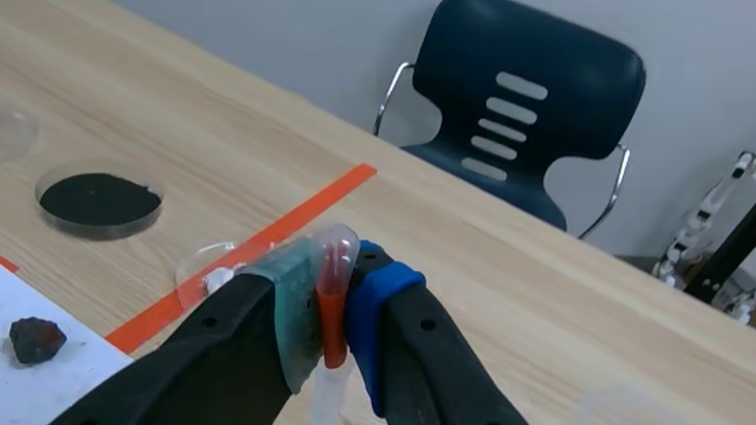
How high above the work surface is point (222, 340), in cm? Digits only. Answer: 21.5
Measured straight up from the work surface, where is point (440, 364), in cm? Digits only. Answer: 22.5
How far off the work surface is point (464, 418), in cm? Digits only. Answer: 22.8
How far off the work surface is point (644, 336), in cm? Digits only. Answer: 0.0
